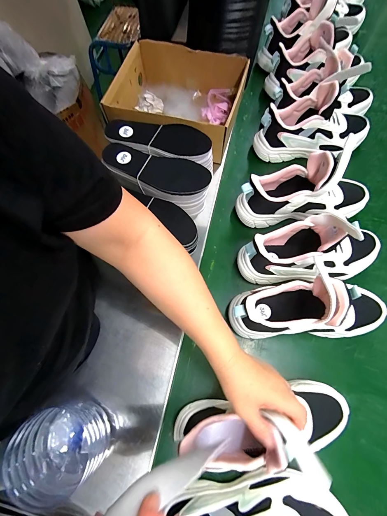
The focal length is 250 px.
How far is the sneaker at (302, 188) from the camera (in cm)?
48.1
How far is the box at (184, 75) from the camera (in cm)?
56.1
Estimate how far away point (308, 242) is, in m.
0.394
